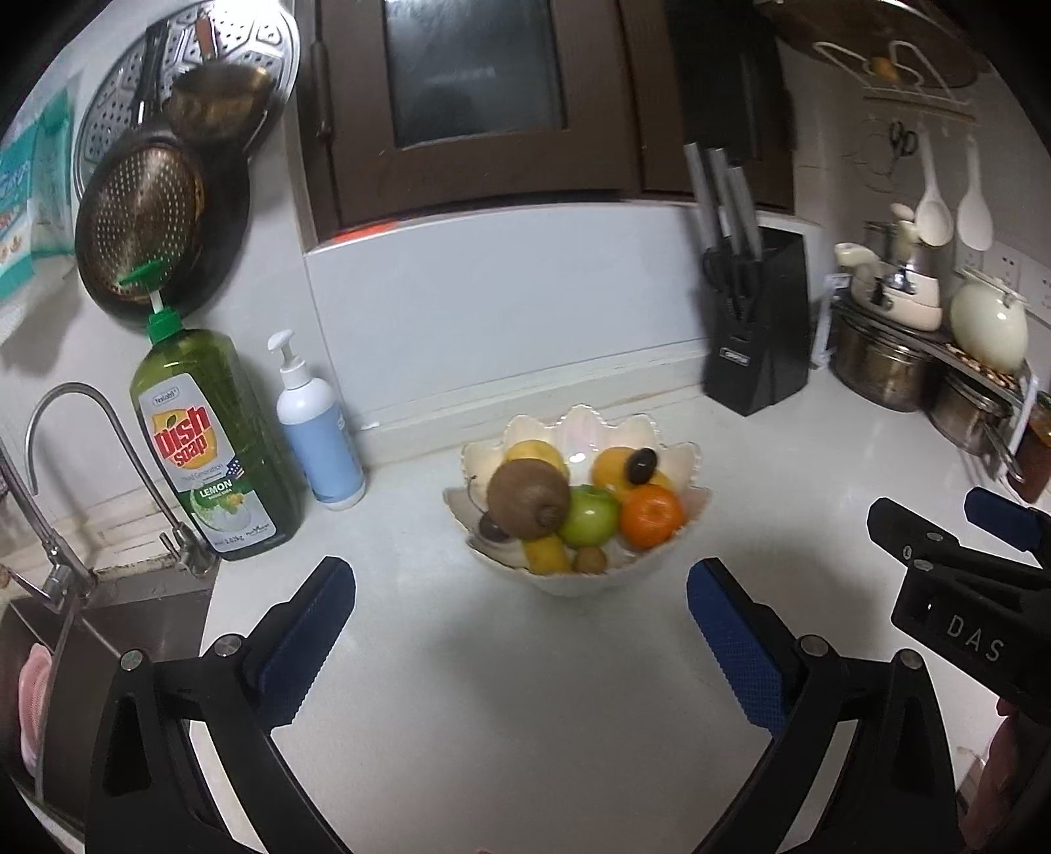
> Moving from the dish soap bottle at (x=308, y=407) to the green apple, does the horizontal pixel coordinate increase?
yes
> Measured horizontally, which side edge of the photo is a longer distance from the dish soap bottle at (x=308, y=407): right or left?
right
